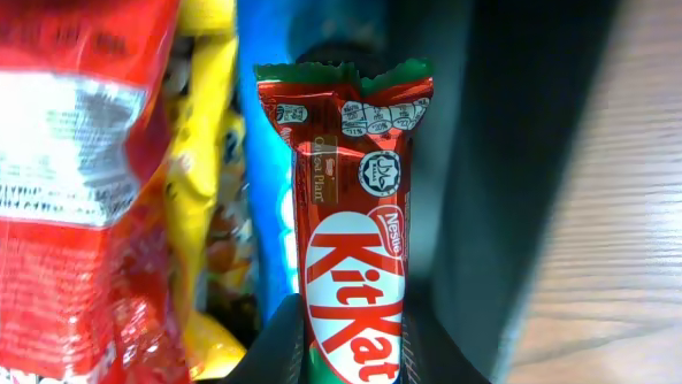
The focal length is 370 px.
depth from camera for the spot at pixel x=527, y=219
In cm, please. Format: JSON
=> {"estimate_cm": 17.1}
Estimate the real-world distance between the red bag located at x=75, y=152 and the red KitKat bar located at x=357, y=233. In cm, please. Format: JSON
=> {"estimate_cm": 6.2}
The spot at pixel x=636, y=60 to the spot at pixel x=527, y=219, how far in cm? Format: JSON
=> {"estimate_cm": 7.5}
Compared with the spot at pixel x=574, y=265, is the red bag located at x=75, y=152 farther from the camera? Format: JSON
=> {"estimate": false}
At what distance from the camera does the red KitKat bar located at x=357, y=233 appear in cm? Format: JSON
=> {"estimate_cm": 7.4}
